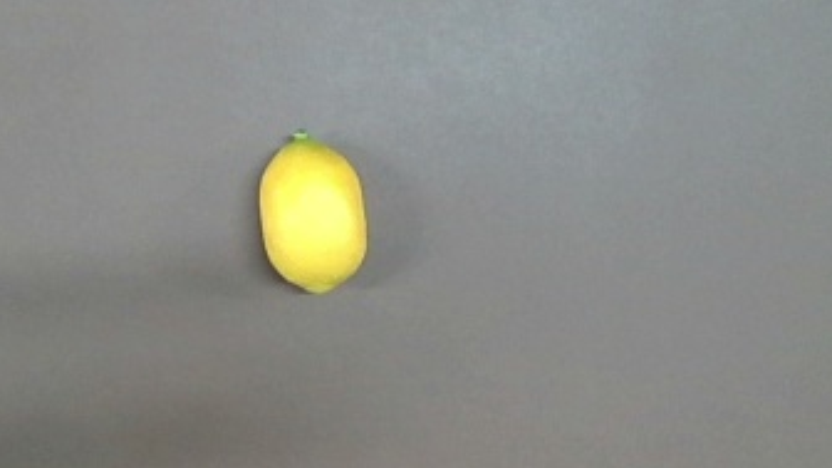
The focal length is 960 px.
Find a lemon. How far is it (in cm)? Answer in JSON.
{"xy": [310, 191], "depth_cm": 53.0}
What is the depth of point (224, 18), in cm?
56.4
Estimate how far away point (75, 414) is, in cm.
61.2
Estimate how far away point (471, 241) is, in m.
0.59
